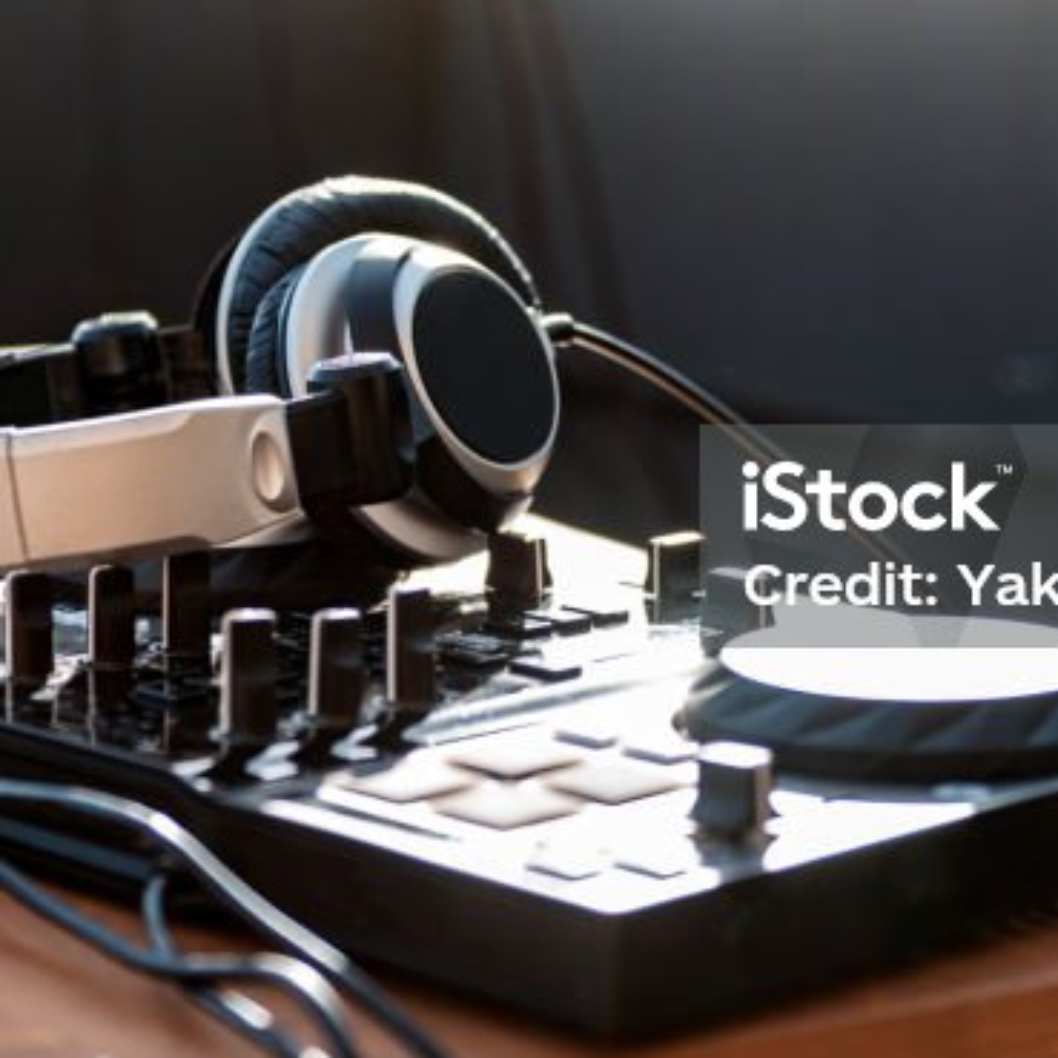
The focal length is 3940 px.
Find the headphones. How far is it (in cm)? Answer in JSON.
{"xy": [210, 414], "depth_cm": 102.1}
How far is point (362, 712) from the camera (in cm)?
97.9
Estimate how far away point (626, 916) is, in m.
0.866
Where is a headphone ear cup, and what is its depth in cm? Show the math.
Position in the image: (322, 230)
Edges: (199, 296), (483, 213)
Apparent span = √((483 − 199)² + (296 − 213)²) = 296 px
Physical span ≈ 8.6 cm
Depth = focal length × physical span ÷ apparent span = 3940 × 8.6 ÷ 296 = 114.5 cm
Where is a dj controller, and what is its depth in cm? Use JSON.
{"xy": [560, 769], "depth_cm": 94.4}
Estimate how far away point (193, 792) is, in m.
0.935
